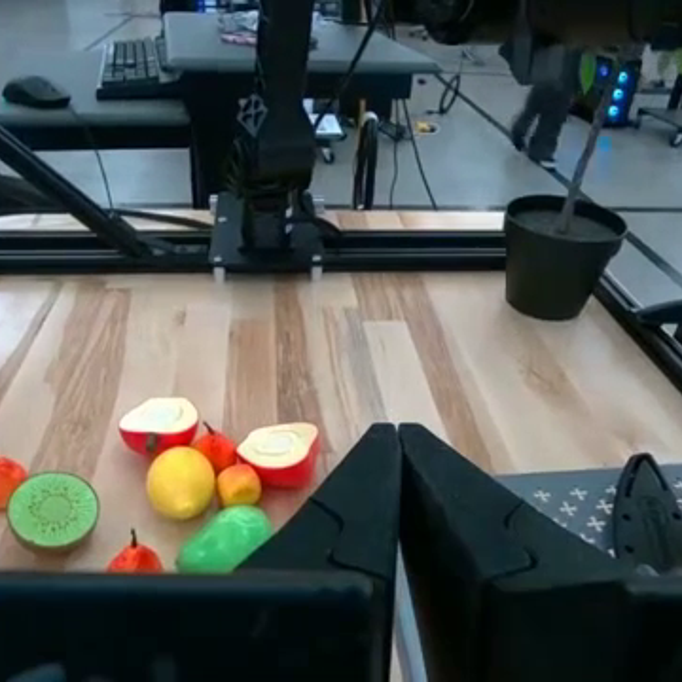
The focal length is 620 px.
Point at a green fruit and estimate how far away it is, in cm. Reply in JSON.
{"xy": [55, 501], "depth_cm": 37.0}
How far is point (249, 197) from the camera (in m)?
0.657
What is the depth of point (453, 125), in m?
4.652
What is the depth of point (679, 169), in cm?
405.7
